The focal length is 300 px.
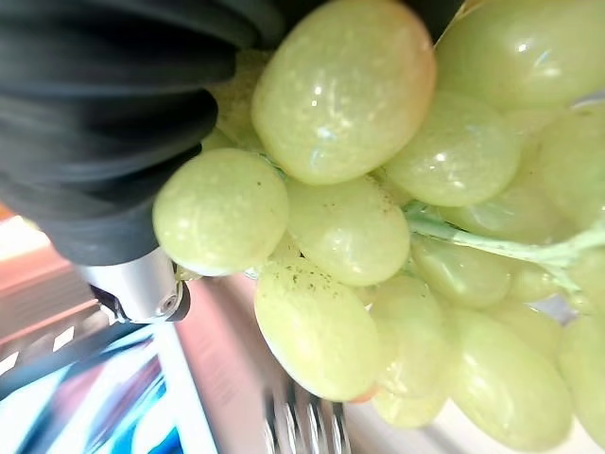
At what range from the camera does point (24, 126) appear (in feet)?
0.14

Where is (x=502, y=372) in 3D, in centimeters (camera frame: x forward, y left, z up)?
(7.3, -5.2, -3.2)

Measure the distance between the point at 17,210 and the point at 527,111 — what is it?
0.11m

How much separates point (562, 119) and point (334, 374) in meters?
0.07

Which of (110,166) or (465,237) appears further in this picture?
(465,237)

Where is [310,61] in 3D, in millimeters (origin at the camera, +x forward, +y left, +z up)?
(51, -4, 31)

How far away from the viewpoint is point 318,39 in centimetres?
5.0

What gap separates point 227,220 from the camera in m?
0.06

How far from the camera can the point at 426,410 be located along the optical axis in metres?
0.08

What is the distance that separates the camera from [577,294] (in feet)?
0.21

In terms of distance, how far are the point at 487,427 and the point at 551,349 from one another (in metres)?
0.03

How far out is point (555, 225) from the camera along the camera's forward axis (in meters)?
0.07

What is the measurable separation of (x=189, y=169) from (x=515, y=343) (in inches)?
3.48

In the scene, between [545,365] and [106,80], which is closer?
[106,80]

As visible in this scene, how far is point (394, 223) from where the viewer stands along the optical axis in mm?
71

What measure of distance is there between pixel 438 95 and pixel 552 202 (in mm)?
35

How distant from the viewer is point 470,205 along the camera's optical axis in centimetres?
7.2

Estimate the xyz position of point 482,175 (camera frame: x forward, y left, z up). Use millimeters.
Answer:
(63, -41, 14)

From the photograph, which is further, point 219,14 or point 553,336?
point 553,336

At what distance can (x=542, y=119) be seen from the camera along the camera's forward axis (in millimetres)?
64

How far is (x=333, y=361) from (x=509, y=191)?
57 millimetres
